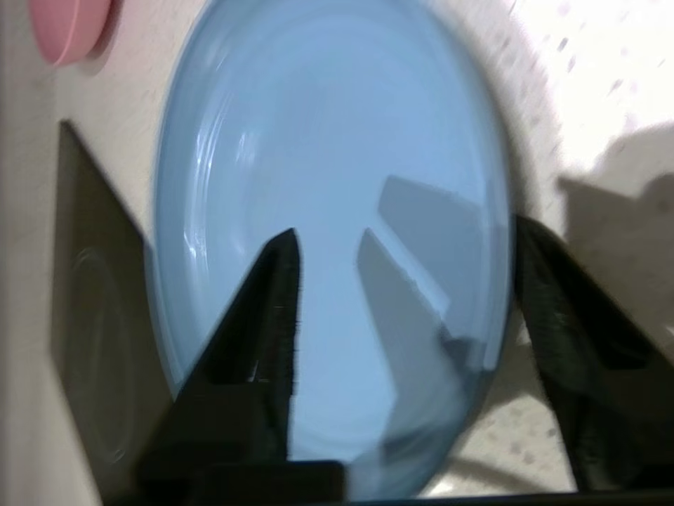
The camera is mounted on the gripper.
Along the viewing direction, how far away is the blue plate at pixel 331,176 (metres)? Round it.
0.20 m
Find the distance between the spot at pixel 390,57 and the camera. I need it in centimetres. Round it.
16 cm
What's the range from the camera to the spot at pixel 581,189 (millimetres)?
124 mm
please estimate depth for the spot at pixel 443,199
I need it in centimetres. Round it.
15 cm
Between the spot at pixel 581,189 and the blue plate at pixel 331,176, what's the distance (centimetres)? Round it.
10 cm
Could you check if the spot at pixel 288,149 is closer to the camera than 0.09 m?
No
